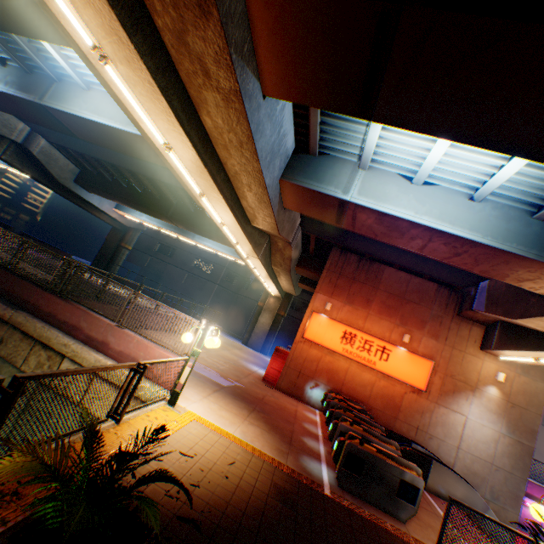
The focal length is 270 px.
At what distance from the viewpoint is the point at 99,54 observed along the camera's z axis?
5.09 meters

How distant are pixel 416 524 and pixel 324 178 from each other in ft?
32.4

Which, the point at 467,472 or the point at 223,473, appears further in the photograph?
the point at 467,472

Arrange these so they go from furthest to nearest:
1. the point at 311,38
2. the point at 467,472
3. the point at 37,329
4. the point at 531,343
1. the point at 467,472
2. the point at 531,343
3. the point at 37,329
4. the point at 311,38

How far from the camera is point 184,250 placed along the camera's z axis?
45312mm

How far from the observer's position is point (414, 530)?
20.7 ft

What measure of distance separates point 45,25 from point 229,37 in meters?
6.50

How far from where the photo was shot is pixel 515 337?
1187cm

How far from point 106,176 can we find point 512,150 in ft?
90.0

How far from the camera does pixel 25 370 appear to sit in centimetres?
838

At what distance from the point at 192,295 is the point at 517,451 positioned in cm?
3901

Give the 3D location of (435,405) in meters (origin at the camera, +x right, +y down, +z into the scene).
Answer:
(8.28, 6.77, 13.76)

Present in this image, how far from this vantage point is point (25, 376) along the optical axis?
11.0 ft

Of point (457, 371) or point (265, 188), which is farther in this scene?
point (457, 371)

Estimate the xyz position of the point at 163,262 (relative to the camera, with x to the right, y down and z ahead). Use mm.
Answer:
(-18029, -1626, 45250)

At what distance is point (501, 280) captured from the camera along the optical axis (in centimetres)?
958

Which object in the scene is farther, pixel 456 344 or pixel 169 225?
pixel 169 225

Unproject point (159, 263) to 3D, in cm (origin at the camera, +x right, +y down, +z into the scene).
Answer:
(-1889, -150, 4562)

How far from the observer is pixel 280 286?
85.7 feet

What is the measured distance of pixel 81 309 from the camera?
888 centimetres

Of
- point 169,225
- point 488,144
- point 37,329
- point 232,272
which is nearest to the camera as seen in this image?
point 488,144

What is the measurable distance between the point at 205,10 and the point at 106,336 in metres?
8.53

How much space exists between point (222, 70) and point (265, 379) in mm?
14193
